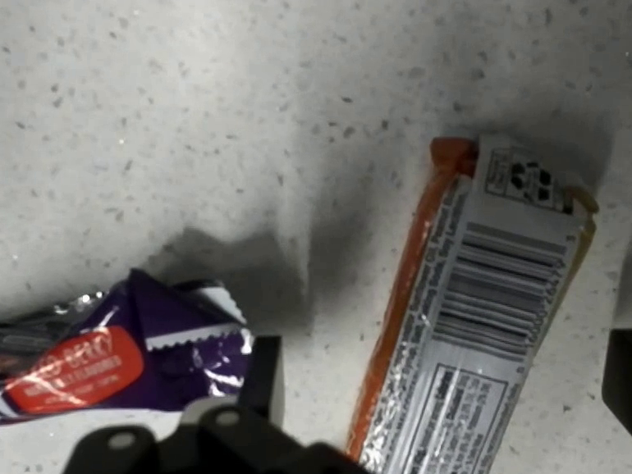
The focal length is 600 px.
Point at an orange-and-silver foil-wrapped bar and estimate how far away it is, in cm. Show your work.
Position in the image: (474, 321)
Opposite edges: (389, 296), (542, 340)
Apparent size = sqrt((542 - 389)**2 + (340 - 296)**2) = 159 px
Physical size ~ 4.0 cm
Distance = focal length * physical size / apparent size = 600 * 4.0 / 159 = 15.1 cm
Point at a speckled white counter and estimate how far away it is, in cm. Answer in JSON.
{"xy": [130, 91], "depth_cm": 16.6}
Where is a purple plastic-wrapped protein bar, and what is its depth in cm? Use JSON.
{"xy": [48, 377], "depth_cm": 15.8}
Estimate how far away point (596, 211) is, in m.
0.153
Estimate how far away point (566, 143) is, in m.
0.161
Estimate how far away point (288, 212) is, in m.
0.174
